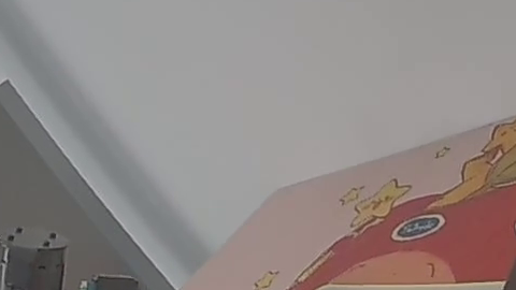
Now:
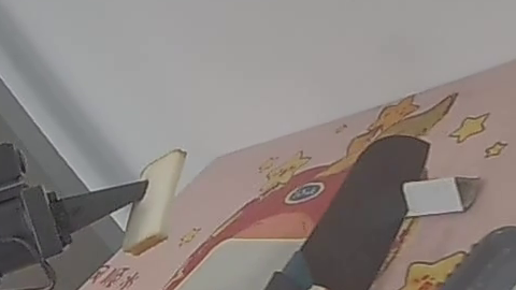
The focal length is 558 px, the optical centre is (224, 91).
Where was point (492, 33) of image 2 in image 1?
out of view
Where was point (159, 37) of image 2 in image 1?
[219, 54]
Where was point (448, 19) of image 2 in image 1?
out of view
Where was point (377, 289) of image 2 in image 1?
out of view
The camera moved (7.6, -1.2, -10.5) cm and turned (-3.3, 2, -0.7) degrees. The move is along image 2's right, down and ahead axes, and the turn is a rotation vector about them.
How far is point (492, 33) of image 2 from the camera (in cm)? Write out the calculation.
In image 1: out of view, so can't triangulate
Depth by eye ≈ 55.0 cm
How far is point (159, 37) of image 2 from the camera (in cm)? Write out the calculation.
In image 1: (219, 54)
Lens distortion: small
Without the rotation = (219, 54) rotated by (3.3, -2, 0.7) degrees = (200, 21)
Disparity in x = 200 − 159 = 41 px
Pixels from centre = 200 − 224 = -24 px
Depth = (focal length × move right − pixels from centre × move ahead) ÷ disparity = (558 × 7.6 − (-24) × (-10.5)) ÷ 41 = (4240.8 − 252) ÷ 41 = 3988.8 ÷ 41 = 97.3 cm
